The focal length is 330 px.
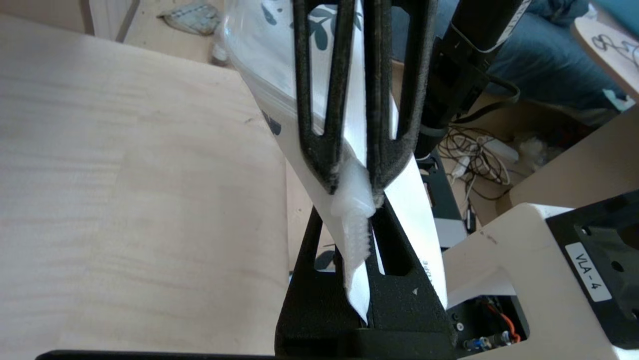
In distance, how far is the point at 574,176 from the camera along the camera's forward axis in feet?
4.448

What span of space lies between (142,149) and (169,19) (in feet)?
5.223

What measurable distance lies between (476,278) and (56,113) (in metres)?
0.390

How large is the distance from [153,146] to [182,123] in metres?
0.035

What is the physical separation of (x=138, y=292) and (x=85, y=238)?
49 mm

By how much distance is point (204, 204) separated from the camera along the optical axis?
0.242m

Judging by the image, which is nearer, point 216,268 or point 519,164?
point 216,268

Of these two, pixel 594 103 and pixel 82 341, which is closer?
pixel 82 341

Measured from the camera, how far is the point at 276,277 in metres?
0.233

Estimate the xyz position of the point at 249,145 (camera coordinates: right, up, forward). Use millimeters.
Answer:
(-61, 35, 288)

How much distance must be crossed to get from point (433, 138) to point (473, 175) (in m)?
1.287

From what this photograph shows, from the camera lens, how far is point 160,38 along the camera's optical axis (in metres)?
1.462

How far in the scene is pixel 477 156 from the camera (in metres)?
1.738

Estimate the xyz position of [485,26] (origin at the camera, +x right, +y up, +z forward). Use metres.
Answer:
(0.196, 0.185, 0.372)

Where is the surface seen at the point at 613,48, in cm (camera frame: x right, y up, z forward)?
(93.9, 43.4, 100.8)

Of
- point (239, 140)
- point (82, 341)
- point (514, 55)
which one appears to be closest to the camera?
point (82, 341)

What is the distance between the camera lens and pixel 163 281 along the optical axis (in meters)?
0.203

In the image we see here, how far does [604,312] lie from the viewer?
0.208 meters

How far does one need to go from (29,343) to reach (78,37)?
10.08 inches

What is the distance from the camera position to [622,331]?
0.656 ft

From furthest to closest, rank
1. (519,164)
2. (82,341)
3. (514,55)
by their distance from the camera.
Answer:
1. (519,164)
2. (514,55)
3. (82,341)

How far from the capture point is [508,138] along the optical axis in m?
2.000

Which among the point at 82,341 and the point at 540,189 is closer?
the point at 82,341
